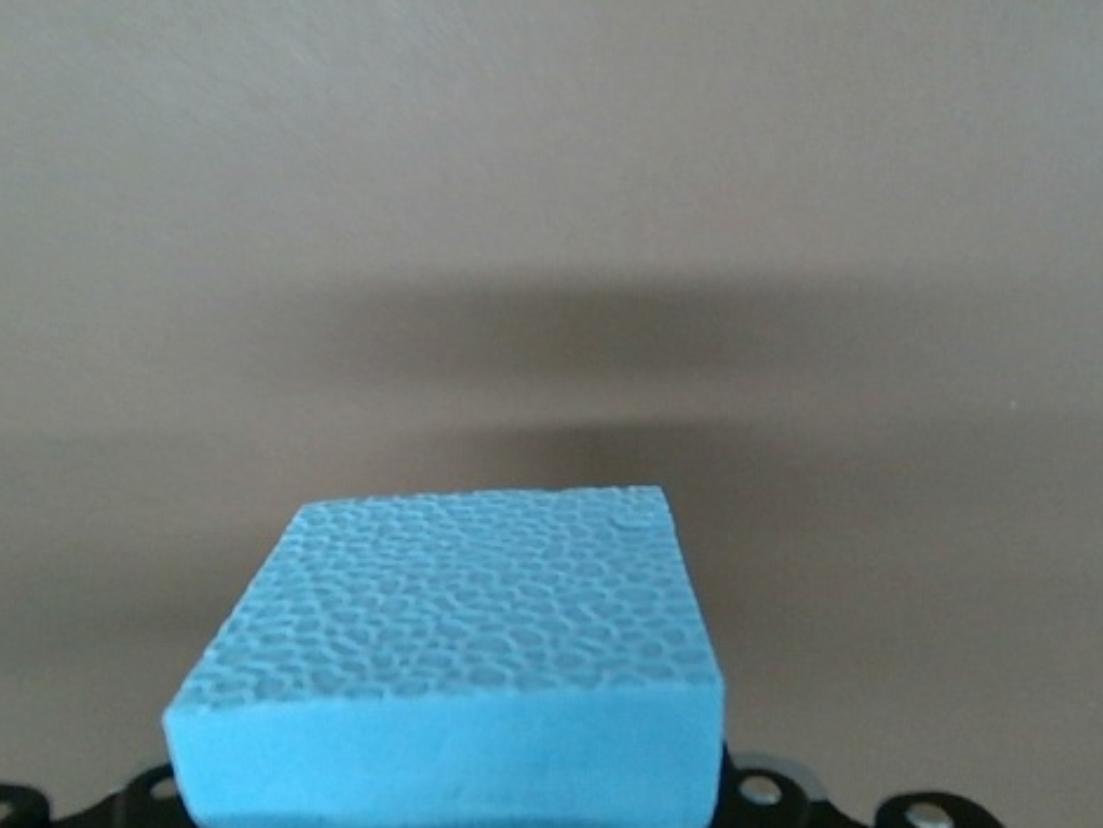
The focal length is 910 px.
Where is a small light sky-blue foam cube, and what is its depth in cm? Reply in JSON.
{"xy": [437, 660], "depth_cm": 10.7}
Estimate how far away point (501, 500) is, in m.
0.154
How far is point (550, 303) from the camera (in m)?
0.277
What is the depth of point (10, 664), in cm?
29.7
